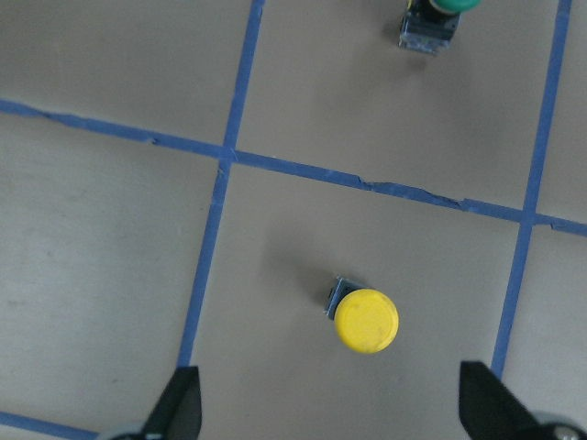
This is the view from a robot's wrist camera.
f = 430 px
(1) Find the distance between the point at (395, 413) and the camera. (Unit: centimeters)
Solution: About 33.3 centimeters.
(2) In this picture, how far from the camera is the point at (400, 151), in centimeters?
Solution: About 33.0 centimeters.
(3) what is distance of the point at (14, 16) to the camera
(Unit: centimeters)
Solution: About 33.2 centimeters from the camera.
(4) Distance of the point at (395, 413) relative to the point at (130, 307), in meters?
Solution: It's about 0.223 meters.
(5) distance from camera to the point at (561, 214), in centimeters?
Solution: Depth: 32.9 centimeters.
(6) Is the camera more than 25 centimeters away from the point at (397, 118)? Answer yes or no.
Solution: yes
